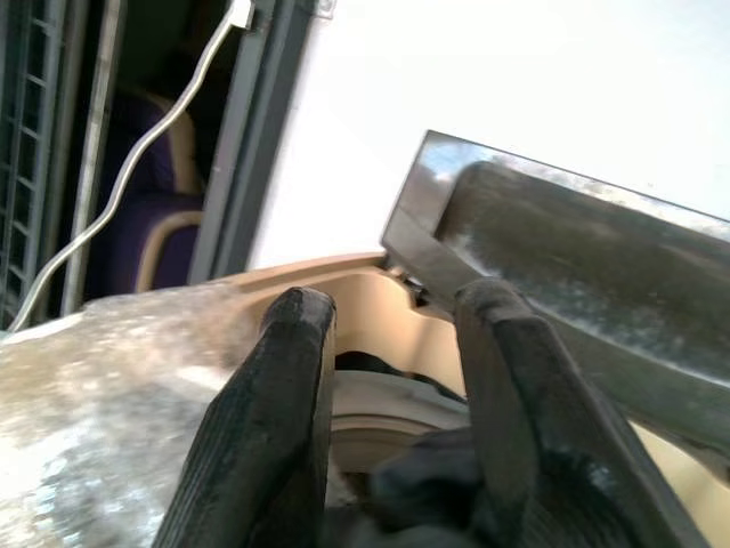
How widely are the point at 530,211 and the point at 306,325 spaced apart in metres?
0.415

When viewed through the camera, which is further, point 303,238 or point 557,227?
point 303,238

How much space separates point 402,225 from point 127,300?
30.5cm

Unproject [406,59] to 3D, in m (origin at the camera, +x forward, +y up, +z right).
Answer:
(0.658, 0.295, 0.058)

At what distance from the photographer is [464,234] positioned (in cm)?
47.5

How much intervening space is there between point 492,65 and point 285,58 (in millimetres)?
322

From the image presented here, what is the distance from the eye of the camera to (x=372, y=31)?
0.676m

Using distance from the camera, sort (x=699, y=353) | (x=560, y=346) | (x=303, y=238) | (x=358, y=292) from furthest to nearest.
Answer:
(x=303, y=238), (x=358, y=292), (x=699, y=353), (x=560, y=346)

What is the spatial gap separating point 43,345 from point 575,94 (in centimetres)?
57.3

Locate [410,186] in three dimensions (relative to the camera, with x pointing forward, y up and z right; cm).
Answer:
(49.8, 8.7, 4.7)

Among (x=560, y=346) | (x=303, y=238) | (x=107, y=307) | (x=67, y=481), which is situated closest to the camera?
(x=560, y=346)

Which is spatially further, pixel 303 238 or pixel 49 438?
pixel 303 238

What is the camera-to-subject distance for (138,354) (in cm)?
22.7

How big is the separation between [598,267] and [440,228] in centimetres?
15.3

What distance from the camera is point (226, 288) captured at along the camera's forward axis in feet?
0.979

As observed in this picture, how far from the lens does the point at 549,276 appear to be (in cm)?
43.4

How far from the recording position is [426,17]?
2.077ft

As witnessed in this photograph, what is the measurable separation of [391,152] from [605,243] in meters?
0.361

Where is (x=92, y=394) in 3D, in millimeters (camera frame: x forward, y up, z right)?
(203, -56, -120)

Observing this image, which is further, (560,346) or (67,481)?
(67,481)

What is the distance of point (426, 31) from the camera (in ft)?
2.086

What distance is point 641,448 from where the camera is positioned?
0.062 meters

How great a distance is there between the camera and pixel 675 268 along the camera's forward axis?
1.286 feet
